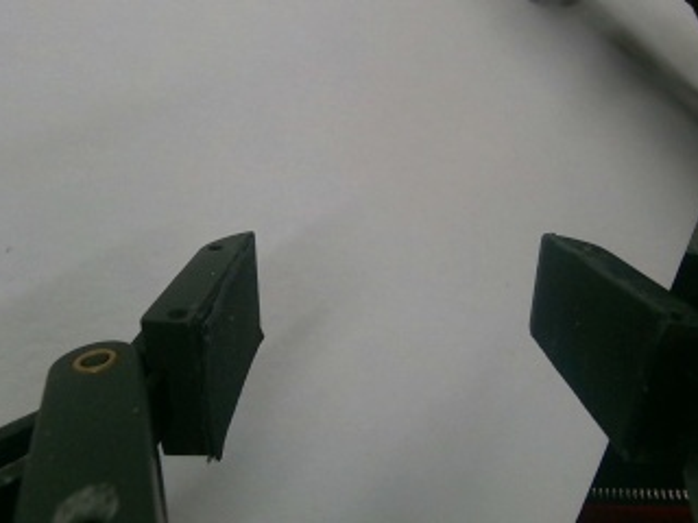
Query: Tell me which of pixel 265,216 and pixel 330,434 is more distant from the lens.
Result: Pixel 265,216.
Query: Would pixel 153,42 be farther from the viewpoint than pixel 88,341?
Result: yes
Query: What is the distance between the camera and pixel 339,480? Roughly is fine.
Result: 0.14 m or so.
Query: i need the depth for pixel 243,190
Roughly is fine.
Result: Pixel 243,190 sits about 0.17 m away.
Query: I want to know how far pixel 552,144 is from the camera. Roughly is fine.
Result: It's 0.26 m away.
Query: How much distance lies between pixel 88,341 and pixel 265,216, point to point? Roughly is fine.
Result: approx 0.07 m
